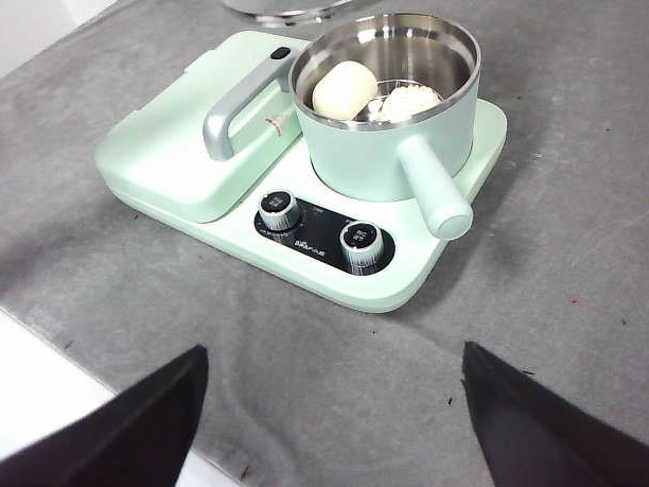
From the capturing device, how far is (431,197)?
321 millimetres

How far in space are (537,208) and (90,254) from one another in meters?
0.46

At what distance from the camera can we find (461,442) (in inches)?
13.28

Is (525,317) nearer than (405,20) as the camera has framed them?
Yes

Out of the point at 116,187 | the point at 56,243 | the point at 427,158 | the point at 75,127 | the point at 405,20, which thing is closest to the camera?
the point at 427,158

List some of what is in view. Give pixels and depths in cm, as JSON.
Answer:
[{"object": "small steamer", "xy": [384, 151], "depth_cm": 36.8}, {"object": "smooth cream bun", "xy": [345, 90], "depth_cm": 41.8}, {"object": "ridged white bun", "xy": [410, 101], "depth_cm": 39.5}]

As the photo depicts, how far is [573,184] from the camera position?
46.4cm

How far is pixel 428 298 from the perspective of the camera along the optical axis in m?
0.41

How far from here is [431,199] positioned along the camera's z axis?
12.59 inches

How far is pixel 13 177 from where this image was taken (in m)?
0.64

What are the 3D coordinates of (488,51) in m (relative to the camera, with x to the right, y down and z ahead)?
(0.215, -0.252, 0.627)

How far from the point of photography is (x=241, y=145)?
44.3 cm

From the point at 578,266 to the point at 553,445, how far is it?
376 mm

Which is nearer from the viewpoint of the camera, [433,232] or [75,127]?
[433,232]

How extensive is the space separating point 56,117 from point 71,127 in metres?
0.05

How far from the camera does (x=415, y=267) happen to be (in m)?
0.37

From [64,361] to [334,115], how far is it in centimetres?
33.0

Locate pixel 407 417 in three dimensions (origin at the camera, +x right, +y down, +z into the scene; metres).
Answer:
(0.062, 0.129, 0.355)
